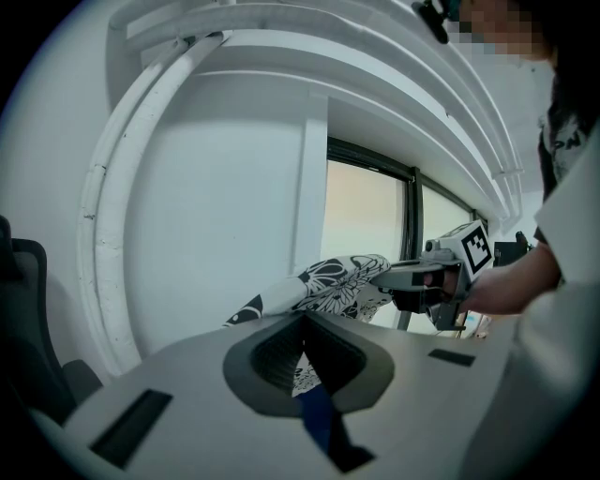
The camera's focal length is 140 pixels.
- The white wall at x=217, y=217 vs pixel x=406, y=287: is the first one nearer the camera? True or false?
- False
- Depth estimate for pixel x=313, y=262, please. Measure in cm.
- Approximately 50.0 cm.
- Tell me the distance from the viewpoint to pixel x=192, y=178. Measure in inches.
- It's roughly 17.1 in from the lens.
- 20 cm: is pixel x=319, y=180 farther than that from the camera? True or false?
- True
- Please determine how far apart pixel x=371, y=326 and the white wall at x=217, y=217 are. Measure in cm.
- Roughly 53.0 cm.
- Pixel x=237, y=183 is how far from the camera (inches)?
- About 18.5 in.
